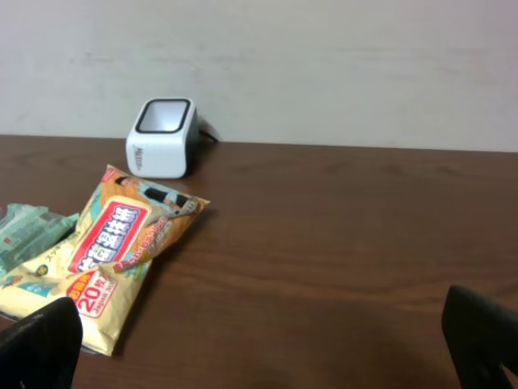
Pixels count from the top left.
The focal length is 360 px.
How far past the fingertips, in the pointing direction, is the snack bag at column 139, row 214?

About 23.4 cm along the axis.

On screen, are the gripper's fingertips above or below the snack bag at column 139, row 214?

The gripper's fingertips appear below the snack bag at column 139, row 214 in the picture.

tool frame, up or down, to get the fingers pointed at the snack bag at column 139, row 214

Go down.

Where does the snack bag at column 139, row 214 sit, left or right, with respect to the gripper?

Left, that's it.

